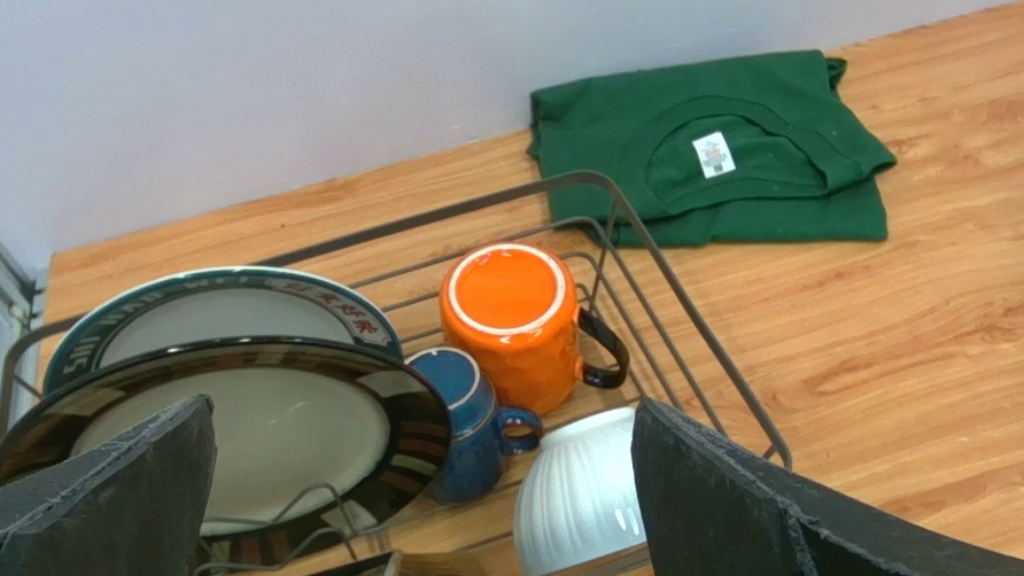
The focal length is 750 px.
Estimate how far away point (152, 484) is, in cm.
11.5
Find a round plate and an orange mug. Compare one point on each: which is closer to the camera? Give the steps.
Round plate: at (239, 301), depth ≈ 38.9 cm
Orange mug: at (514, 318), depth ≈ 43.9 cm
Compare the depths: 38.9 < 43.9
Answer: round plate
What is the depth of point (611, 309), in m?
0.570
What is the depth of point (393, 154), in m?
0.701
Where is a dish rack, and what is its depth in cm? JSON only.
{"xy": [631, 293], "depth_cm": 57.7}
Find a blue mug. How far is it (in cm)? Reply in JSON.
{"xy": [485, 444], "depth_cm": 43.0}
